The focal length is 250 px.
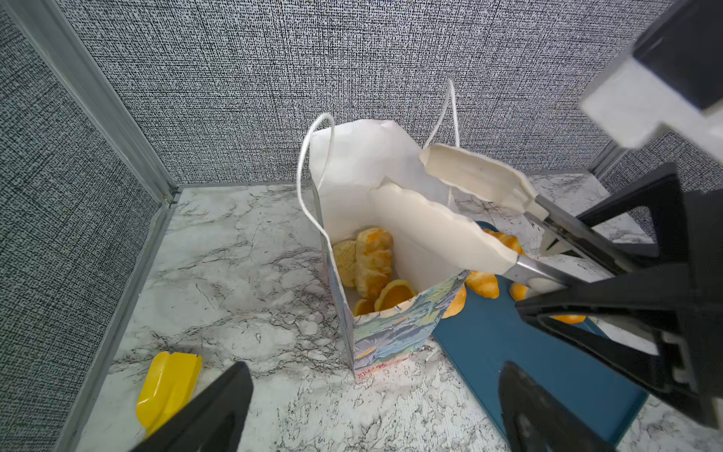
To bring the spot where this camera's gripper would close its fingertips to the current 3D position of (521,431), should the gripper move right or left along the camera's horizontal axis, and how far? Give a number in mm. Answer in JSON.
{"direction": "right", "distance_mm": 47}

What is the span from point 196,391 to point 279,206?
1.136 feet

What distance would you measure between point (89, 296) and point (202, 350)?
0.225 m

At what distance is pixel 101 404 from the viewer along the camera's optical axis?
0.350 m

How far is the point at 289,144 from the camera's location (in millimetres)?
591

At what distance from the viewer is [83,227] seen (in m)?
0.425

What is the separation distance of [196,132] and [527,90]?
74.2 cm

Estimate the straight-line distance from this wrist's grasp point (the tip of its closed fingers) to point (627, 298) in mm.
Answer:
118

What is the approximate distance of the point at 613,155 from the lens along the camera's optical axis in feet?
2.385

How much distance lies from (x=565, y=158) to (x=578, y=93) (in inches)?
7.42

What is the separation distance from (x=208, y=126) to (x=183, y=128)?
0.160 feet

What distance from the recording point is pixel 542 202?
182mm

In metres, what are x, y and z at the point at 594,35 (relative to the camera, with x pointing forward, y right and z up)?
(0.515, 0.453, 0.374)

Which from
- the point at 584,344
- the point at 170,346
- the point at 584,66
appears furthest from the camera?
the point at 584,66

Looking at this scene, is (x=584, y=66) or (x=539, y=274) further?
(x=584, y=66)

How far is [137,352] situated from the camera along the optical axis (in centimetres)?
38.9

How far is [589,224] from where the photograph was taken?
0.582ft

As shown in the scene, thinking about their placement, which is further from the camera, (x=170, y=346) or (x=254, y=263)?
(x=254, y=263)

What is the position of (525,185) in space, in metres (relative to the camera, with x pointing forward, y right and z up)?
(0.184, 0.111, 0.031)

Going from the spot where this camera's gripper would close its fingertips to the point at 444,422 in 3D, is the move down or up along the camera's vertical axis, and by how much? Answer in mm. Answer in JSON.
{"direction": "down", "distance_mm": 210}

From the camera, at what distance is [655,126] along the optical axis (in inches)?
3.72

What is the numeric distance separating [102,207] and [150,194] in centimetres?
12.9

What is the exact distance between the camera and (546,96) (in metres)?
0.599

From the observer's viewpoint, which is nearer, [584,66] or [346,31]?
[346,31]

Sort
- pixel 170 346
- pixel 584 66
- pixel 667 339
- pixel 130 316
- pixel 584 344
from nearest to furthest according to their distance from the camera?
pixel 667 339 < pixel 584 344 < pixel 170 346 < pixel 130 316 < pixel 584 66

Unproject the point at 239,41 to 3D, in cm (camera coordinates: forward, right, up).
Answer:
(43.4, -23.0, 30.5)

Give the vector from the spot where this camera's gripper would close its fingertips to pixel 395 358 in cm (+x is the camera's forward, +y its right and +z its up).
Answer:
(28.6, 3.5, -12.8)
